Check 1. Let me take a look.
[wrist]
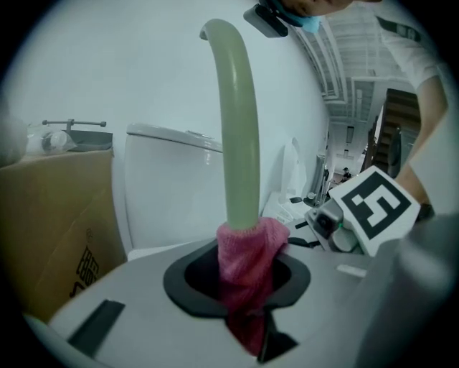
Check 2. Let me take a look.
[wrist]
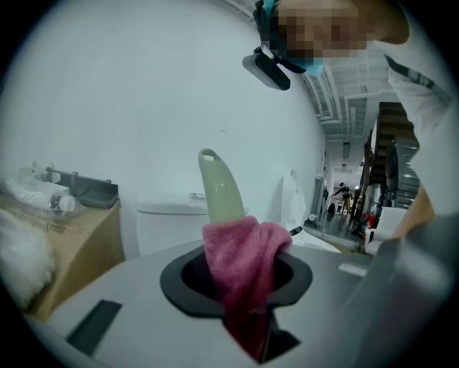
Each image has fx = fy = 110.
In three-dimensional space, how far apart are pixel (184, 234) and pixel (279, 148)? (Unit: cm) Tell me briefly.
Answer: They're about 94.3 cm apart.
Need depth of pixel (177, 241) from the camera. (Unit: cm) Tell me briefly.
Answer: Depth: 25.3 cm.
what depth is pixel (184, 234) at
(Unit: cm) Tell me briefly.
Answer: Around 26.3 cm.
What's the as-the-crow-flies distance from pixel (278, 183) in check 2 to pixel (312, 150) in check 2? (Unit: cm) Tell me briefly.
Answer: 136.9 cm or so.
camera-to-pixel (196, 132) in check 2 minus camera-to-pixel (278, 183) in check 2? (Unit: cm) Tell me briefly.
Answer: Just about -46.6 cm.
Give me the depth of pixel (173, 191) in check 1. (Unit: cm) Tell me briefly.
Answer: Somewhere near 25.2 cm.
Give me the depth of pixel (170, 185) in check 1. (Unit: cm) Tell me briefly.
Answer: 24.4 cm.
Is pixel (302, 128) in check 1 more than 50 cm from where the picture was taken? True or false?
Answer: True
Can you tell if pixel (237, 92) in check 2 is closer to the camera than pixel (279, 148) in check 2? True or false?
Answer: True
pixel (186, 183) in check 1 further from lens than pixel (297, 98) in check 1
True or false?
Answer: False
